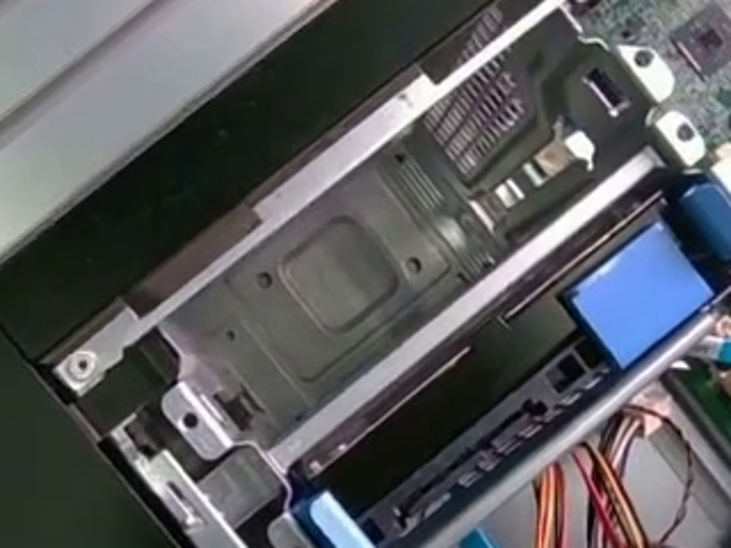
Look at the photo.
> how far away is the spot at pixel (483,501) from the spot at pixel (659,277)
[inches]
2.5
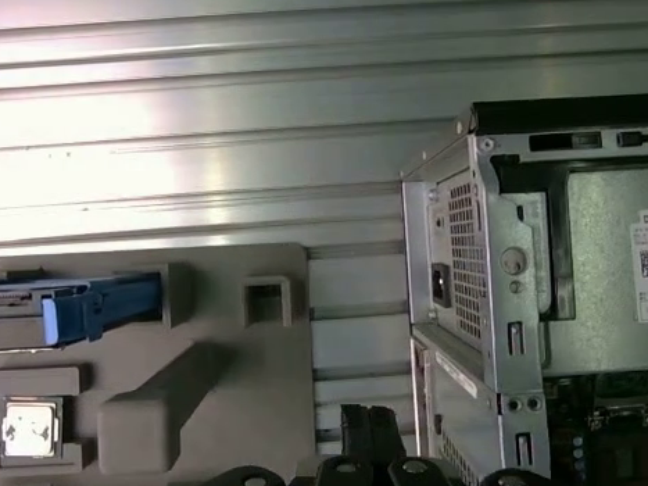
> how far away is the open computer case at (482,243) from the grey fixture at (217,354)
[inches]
8.5
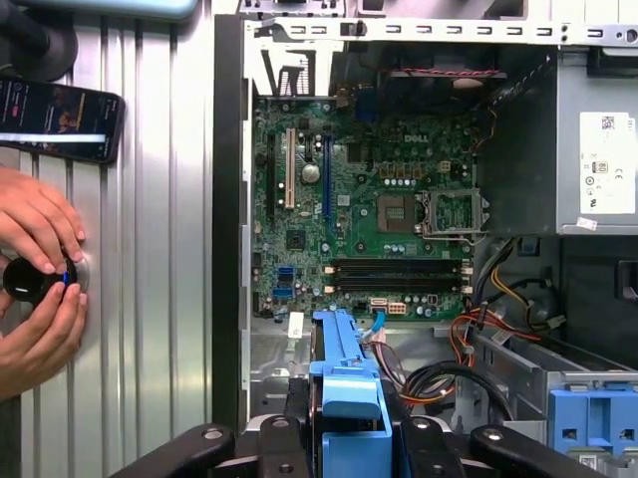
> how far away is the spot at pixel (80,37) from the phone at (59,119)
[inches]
4.0
